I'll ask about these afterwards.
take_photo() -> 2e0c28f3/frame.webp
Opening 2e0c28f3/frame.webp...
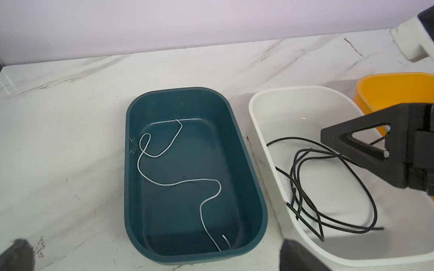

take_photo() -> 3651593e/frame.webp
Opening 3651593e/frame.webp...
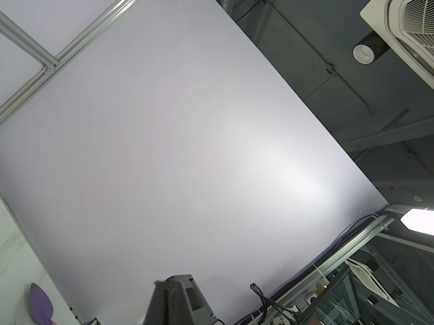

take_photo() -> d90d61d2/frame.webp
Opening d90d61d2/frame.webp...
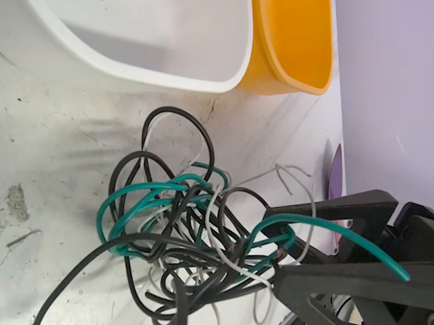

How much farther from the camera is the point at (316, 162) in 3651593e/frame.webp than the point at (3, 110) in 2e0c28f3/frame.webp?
0.409 m
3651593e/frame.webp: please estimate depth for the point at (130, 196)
0.762 m
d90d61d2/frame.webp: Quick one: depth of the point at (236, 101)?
0.338 m
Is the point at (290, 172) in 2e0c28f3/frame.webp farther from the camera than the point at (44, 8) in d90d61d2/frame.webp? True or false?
true
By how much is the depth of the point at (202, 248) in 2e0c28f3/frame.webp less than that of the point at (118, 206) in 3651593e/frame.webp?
0.429 m
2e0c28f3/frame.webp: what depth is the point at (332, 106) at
0.455 m
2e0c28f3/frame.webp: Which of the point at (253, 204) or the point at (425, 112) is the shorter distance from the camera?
the point at (425, 112)
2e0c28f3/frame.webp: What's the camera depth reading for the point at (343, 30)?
0.719 m
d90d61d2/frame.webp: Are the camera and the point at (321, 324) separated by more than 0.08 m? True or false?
true
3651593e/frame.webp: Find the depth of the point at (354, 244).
0.783 m
